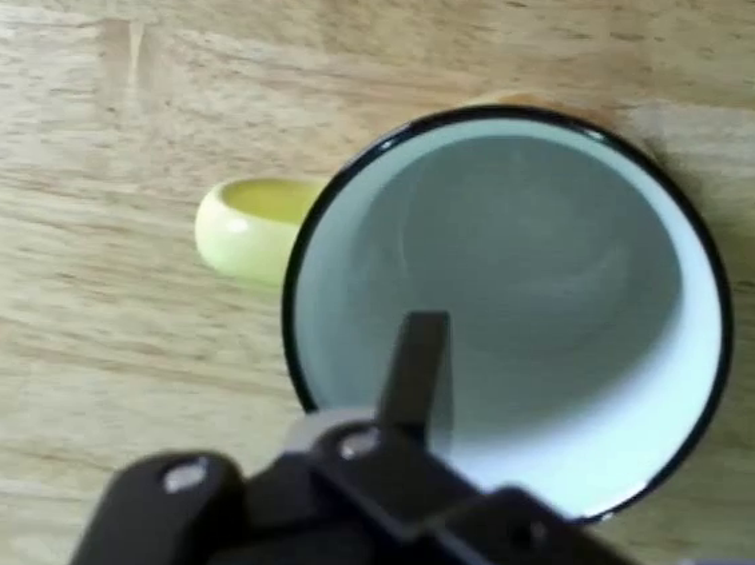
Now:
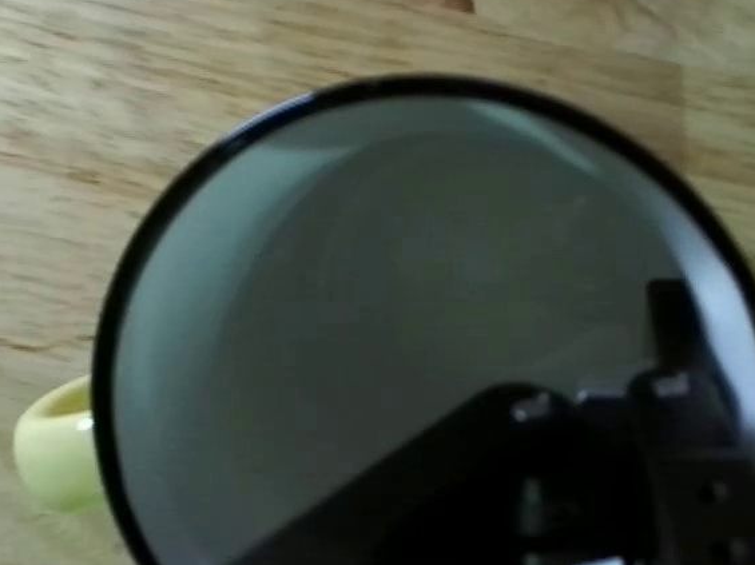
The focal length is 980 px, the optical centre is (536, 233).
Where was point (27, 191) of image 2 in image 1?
hidden
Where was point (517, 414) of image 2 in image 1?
on the gripper
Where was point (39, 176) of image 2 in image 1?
hidden
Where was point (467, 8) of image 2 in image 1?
out of view
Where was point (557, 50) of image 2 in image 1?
out of view
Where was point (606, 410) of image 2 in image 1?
on the gripper
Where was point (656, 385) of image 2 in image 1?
on the gripper
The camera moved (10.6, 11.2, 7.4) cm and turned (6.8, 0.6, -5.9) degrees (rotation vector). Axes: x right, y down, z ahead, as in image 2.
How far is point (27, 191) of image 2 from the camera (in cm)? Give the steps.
Match in image 1: hidden, so can't triangulate
Depth ≈ 22.6 cm
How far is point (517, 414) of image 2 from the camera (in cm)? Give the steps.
Match in image 1: it moves with the camera, so can't triangulate
Depth ≈ 11.8 cm
